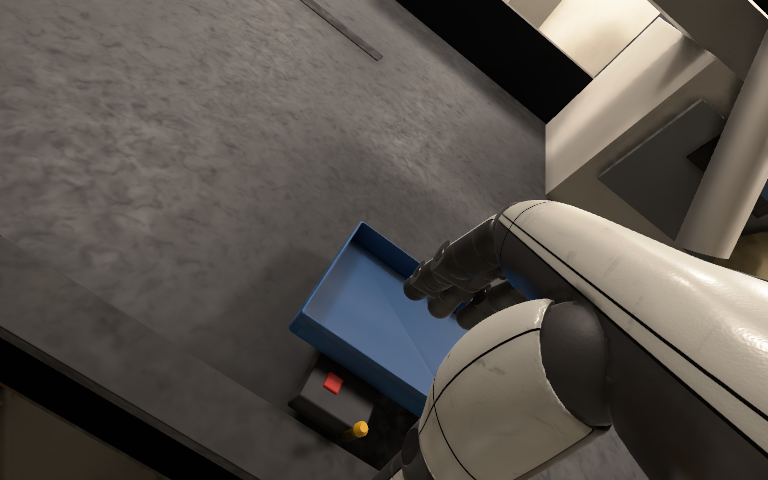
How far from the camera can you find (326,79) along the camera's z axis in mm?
1272

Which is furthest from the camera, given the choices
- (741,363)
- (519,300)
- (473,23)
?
(473,23)

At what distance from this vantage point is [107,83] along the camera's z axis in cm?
79.8

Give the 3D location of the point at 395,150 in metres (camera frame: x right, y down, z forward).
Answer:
(0.039, -0.302, 1.240)

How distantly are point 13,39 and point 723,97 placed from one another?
1978 mm

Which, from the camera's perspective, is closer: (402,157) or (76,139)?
(76,139)

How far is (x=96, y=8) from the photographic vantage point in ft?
2.98

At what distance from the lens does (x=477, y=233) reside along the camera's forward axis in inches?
7.31

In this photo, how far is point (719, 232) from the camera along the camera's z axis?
1205 millimetres

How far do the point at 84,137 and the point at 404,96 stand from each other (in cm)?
111.3

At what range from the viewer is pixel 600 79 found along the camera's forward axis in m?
1.97

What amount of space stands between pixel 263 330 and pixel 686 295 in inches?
26.47

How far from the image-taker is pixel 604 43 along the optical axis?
214.31 inches

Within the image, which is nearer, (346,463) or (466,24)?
(346,463)

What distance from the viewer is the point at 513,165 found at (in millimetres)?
1682

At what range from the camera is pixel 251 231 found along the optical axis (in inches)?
30.41

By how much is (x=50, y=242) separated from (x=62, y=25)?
581mm

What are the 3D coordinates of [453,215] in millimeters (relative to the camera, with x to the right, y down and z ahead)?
(226, -80, 1197)

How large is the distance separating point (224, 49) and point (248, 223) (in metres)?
0.63

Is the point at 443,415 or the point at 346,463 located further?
the point at 346,463

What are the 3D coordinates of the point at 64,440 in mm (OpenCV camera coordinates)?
(-922, 578, 1060)

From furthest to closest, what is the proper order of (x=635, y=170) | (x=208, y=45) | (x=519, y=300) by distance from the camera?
(x=635, y=170) > (x=208, y=45) > (x=519, y=300)

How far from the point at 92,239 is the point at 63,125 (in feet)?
0.86
